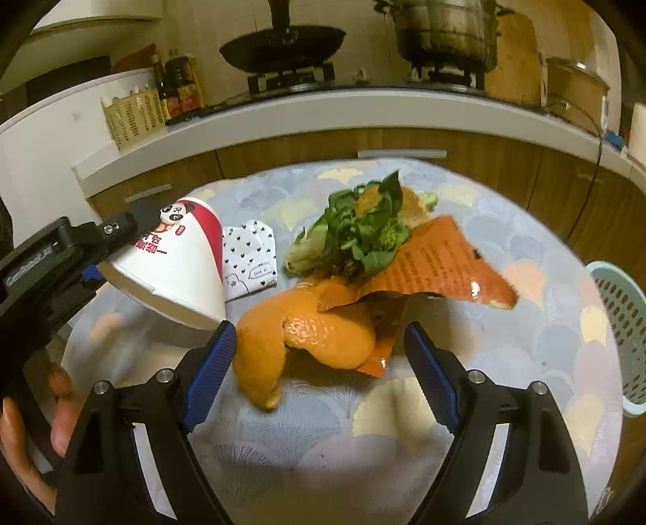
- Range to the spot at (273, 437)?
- 11.1 cm
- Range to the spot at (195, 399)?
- 6.6 cm
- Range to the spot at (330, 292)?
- 12.7 cm
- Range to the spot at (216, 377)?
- 8.7 cm
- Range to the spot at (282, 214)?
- 25.7 cm
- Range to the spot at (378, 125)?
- 30.7 cm
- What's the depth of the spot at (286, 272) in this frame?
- 19.9 cm
